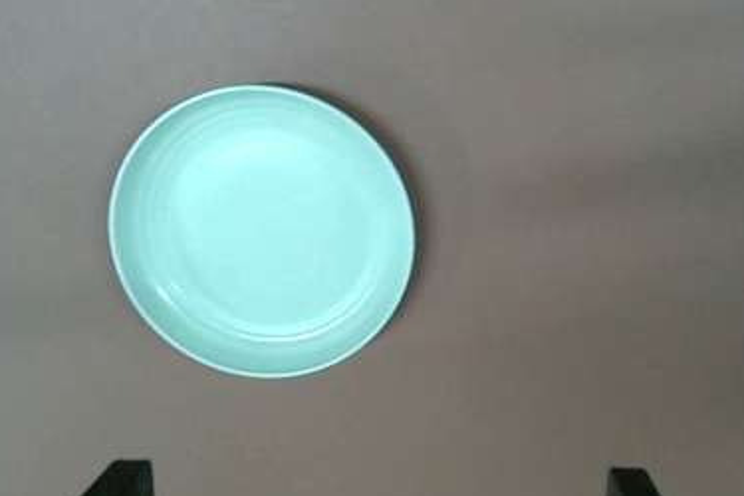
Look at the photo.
Prompt: Would a ruler show the green plate as wider than 20 inches? (yes/no)
Response: no

Prompt: In this picture, how far from the camera is the green plate? Give it in inches.
Response: 20.6 inches

